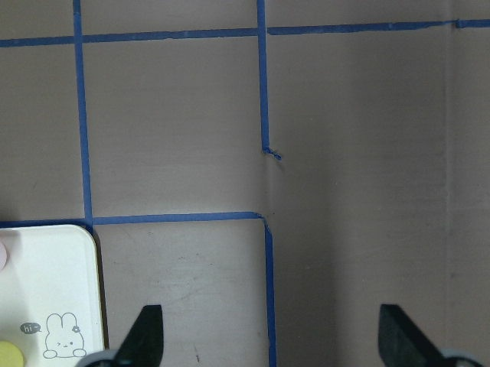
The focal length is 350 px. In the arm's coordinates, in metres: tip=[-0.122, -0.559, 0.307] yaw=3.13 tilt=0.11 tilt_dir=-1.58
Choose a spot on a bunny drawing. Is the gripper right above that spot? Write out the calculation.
Bunny drawing: pixel (63, 339)
Where the gripper would land: (258, 227)
Offset right in the picture: about -0.270 m
Offset up in the picture: about -0.149 m
Picture right, in the arm's axes = (cos(yaw), sin(yaw)) = (cos(3.13), sin(3.13)) = (-1.000, 0.012)
Picture up, in the arm's axes = (-sin(yaw), cos(yaw)) = (-0.012, -1.000)
Move = offset right * picture right + offset up * picture up = -0.270 * (-1.000, 0.012) + (-0.149) * (-0.012, -1.000) = (0.272, 0.146) m
Target = tip + move = (-0.122, -0.559) + (0.272, 0.146) = (0.150, -0.413) m
Distance to move = sqrt(0.272^2 + 0.146^2) = 0.309 m
Lined up (within 0.02 m)? 0.309 >= 0.02, so no
